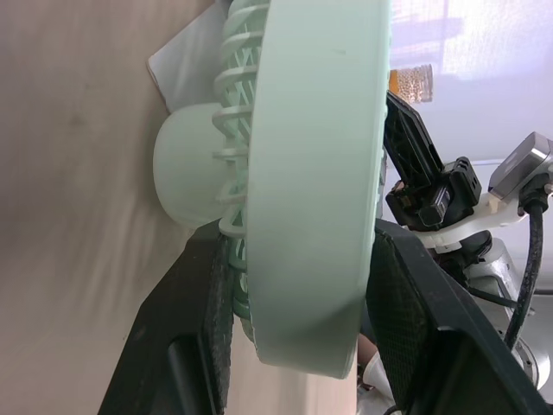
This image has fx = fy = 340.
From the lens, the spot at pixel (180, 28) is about 5.6 inches away.
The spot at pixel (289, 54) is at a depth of 2.6 inches.
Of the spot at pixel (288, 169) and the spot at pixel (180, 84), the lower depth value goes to the spot at pixel (288, 169).
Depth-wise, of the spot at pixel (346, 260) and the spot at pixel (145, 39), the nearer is the spot at pixel (346, 260).
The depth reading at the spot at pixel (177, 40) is 5.5 inches.
